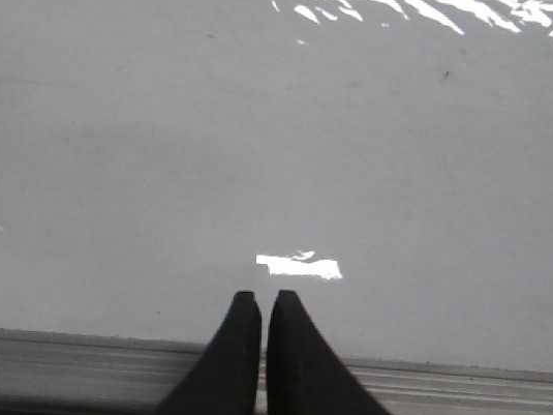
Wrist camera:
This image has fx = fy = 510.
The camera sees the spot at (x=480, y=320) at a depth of 6.8 inches.
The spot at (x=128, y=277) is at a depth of 6.3 inches.
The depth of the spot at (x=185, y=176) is 6.4 inches.
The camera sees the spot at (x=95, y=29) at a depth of 6.3 inches.
